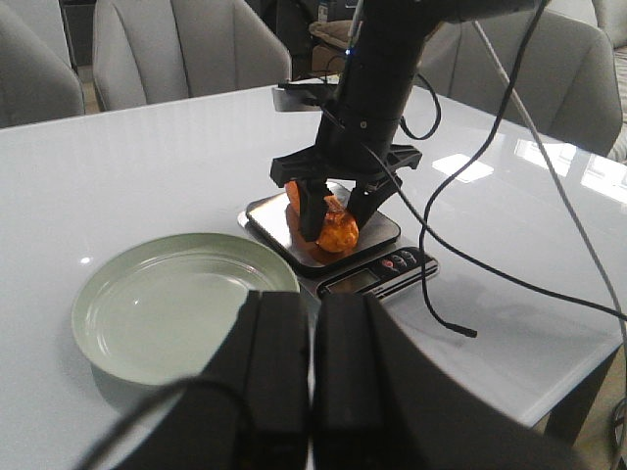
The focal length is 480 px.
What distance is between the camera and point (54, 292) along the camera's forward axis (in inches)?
18.54

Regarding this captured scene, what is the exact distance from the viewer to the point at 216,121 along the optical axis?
0.860 meters

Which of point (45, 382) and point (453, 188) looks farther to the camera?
point (453, 188)

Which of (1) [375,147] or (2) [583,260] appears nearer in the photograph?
(1) [375,147]

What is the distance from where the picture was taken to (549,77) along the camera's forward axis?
3.469 feet

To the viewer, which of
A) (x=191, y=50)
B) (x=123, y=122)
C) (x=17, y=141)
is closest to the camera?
(x=17, y=141)

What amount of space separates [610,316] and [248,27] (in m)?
1.025

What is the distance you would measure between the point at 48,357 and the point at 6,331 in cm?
5.6

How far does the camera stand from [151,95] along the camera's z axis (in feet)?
3.819

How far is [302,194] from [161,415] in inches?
8.50

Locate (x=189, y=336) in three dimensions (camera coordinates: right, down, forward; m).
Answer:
(-0.109, 0.108, 0.423)

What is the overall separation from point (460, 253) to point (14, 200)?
21.64 inches

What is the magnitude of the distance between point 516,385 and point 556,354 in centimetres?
6.2

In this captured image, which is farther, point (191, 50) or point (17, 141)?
point (191, 50)

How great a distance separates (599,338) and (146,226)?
498 millimetres

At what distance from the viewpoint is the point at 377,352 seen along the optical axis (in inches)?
3.40

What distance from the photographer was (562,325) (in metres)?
0.478

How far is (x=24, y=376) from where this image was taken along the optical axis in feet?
1.267

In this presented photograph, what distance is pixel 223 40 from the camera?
3.993 ft

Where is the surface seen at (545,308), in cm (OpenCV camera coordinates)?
(23.7, 9.8, 49.7)

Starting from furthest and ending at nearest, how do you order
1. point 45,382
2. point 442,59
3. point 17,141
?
point 442,59 > point 17,141 > point 45,382

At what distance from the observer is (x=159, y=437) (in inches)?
2.51

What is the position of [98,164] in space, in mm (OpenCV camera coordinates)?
(-313, -70, 700)
